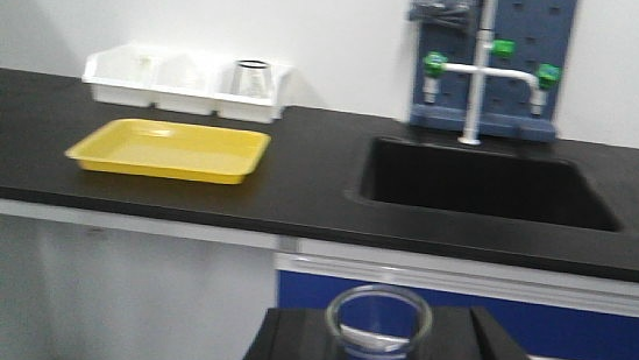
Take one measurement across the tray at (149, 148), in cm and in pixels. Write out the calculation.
True size ≈ 33.9 cm
Opposite edges: (79, 141), (260, 160)
Size in the image = √((260 − 79)² + (160 − 141)²) = 182 px
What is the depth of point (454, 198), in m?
1.49
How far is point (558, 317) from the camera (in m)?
1.01
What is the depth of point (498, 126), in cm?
152.0
